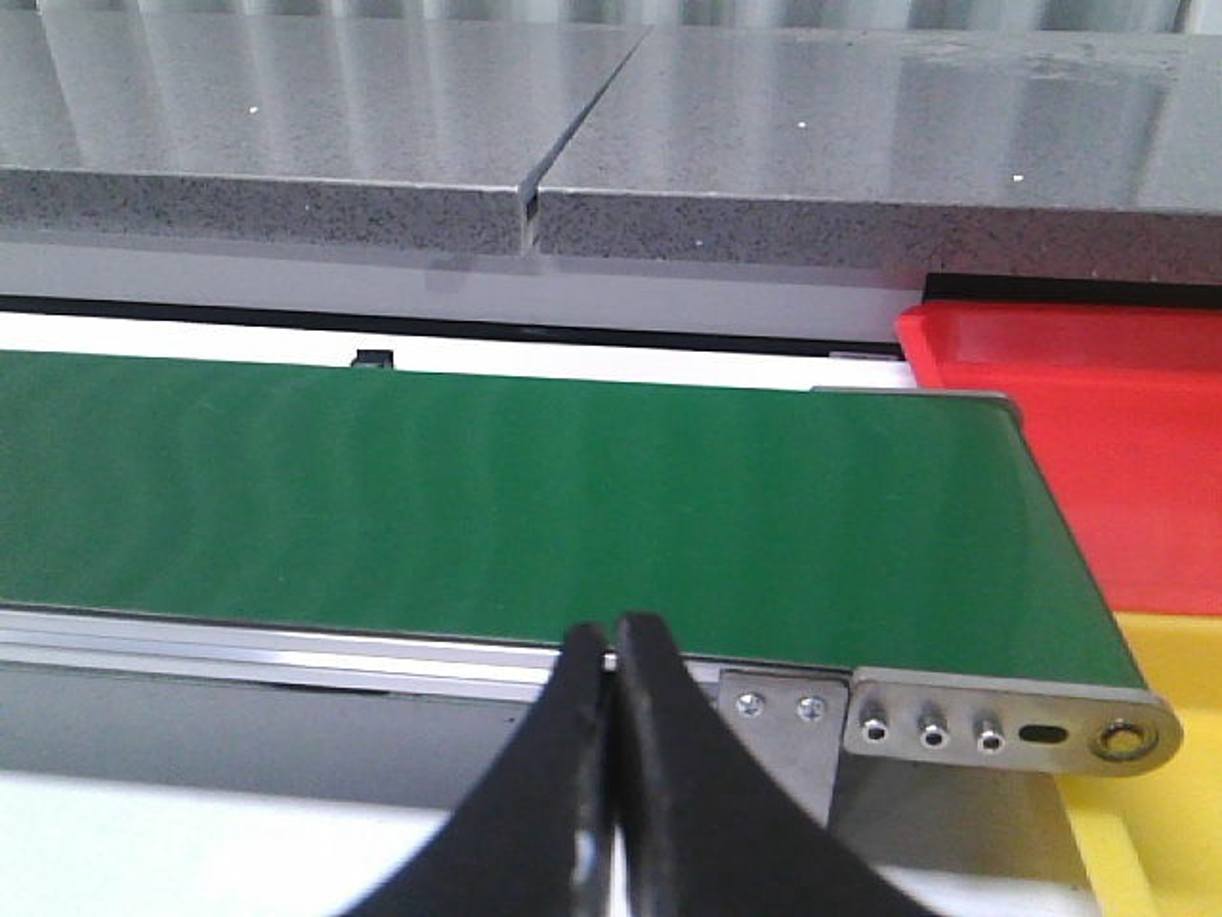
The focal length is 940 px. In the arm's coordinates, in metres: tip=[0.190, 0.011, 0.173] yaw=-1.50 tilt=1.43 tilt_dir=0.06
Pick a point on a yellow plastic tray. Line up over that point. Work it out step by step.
Yellow plastic tray: pixel (1148, 831)
Where the gripper would land: below the picture
Offset right in the picture ≈ 0.162 m
Offset up in the picture ≈ 0.108 m
Picture right, in the arm's axes = (cos(yaw), sin(yaw)) = (cos(-1.50), sin(-1.50)) = (0.071, -0.997)
Picture up, in the arm's axes = (-sin(yaw), cos(yaw)) = (0.997, 0.071)
Move = offset right · picture right + offset up · picture up = 0.162 · (0.071, -0.997) + 0.108 · (0.997, 0.071) = (0.119, -0.154) m
Target = tip + move = (0.190, 0.011) + (0.119, -0.154) = (0.309, -0.143) m
Length of the move = √(0.119² + (-0.154)²) = 0.195 m
Already lined up (within 0.02 m)? 0.195 ≥ 0.02, so no
